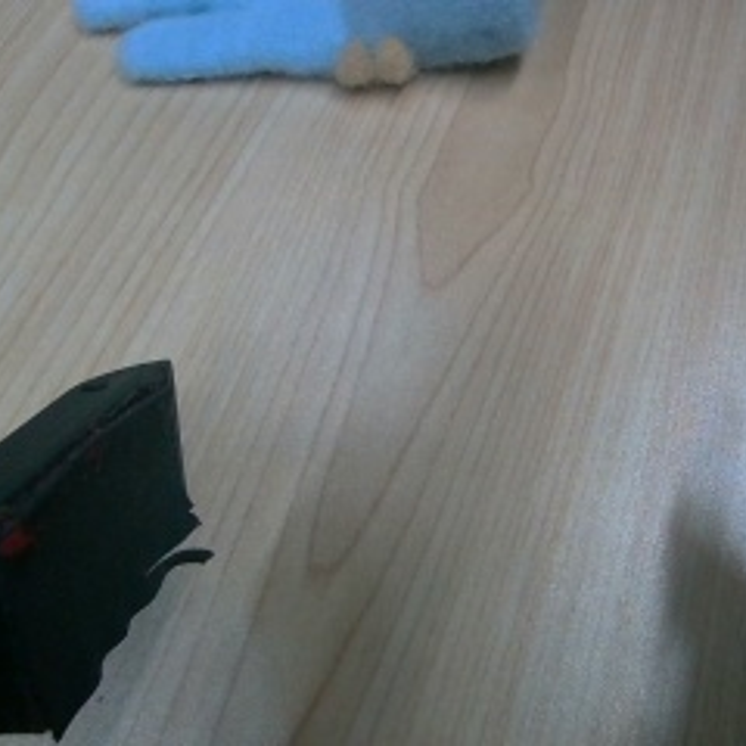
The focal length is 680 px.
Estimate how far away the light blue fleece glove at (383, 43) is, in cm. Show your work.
True span ≈ 10.1 cm
Endpoints: (122, 43), (526, 43)
Apparent span = 526 - 122 = 404 px
Depth = focal length × true span / apparent span = 680 × 10.1 / 404 = 17.0 cm
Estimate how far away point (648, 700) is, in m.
0.098
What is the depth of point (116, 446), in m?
0.075
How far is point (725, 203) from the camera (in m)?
0.140
